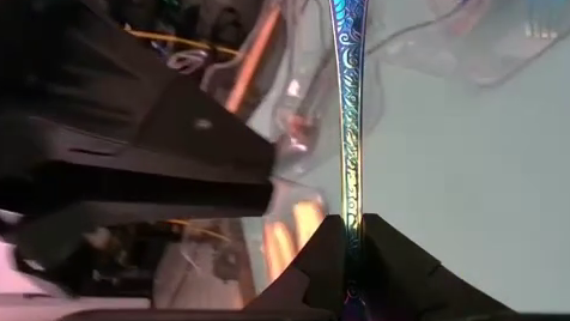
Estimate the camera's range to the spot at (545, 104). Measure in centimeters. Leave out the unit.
22.3
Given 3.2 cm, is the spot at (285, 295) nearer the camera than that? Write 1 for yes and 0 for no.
0
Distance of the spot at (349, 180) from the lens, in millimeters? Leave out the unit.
97
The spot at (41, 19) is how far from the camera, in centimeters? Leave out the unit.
9.8
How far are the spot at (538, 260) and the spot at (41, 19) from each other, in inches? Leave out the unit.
9.9
